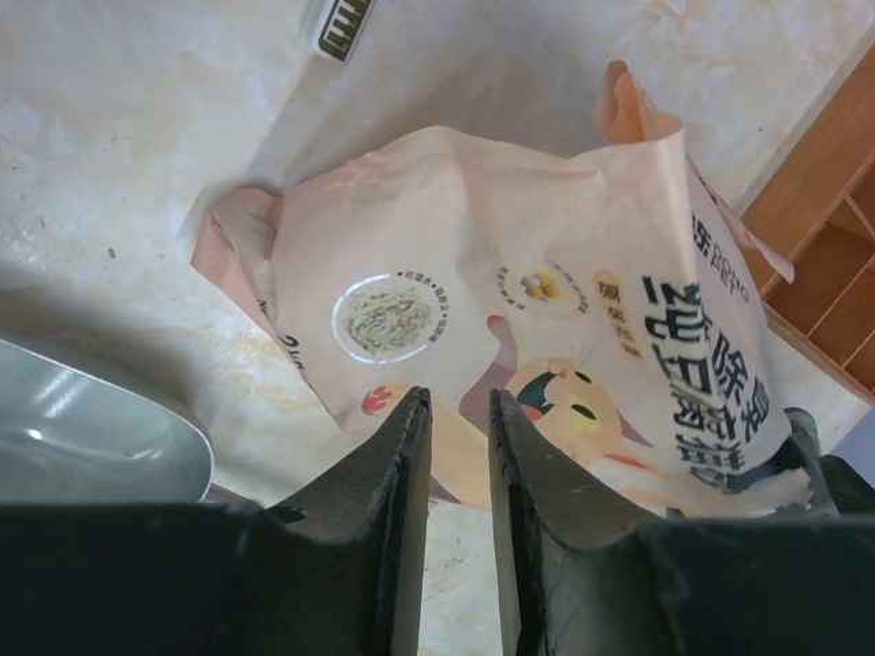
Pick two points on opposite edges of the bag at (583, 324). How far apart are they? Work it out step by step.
Physical span ≈ 19.7 cm
Endpoints: (329, 410), (746, 270)
Apparent span = √((746 − 329)² + (410 − 270)²) = 440 px
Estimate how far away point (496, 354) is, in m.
0.276
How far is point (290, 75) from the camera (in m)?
0.248
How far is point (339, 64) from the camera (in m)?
0.254
